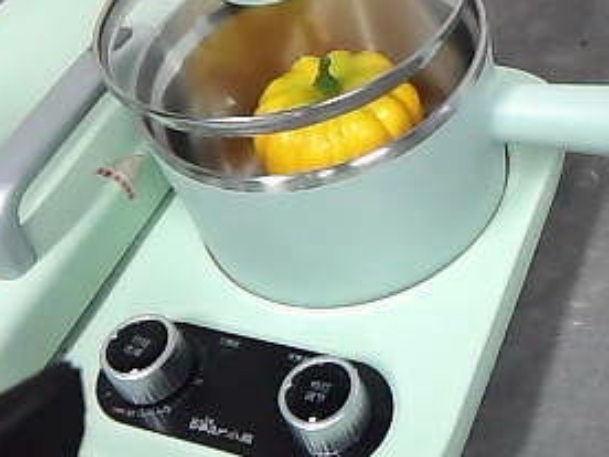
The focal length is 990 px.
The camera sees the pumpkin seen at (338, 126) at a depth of 15.4 inches.
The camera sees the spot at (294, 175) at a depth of 15.2 inches.
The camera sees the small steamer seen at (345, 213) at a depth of 15.8 inches.
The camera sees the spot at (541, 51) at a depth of 23.5 inches.
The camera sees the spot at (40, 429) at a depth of 4.7 inches.
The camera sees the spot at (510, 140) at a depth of 16.5 inches.
